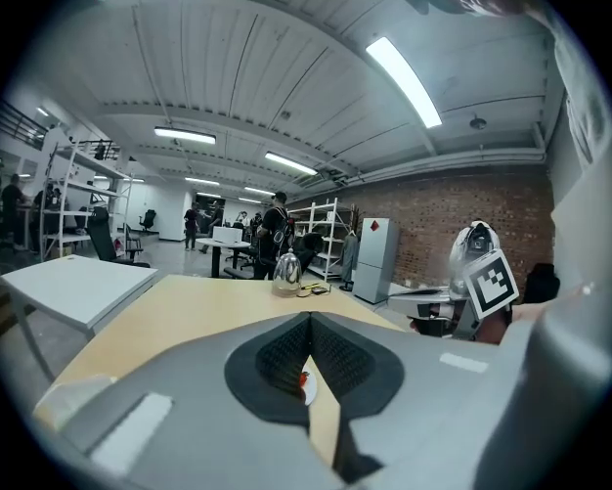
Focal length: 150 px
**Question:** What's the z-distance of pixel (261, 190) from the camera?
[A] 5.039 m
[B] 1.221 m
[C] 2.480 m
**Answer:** A

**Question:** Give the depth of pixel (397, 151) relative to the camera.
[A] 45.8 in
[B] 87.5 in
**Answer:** B

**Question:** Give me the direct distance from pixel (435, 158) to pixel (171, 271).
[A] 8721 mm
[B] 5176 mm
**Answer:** B

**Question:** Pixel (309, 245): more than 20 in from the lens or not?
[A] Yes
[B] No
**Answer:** A

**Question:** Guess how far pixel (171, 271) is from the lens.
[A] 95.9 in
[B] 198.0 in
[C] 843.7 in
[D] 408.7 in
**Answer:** A

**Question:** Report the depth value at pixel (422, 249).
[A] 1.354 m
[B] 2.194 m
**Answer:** B

